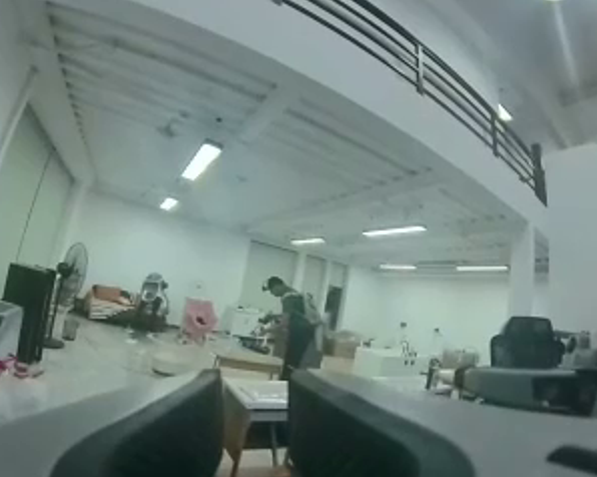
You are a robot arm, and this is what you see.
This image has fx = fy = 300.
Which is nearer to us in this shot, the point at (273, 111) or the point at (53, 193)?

point at (273, 111)

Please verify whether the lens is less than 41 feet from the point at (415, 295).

Yep

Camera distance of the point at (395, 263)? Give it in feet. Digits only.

23.0

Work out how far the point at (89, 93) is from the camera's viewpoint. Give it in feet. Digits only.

8.1

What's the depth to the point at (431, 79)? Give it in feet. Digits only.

9.4

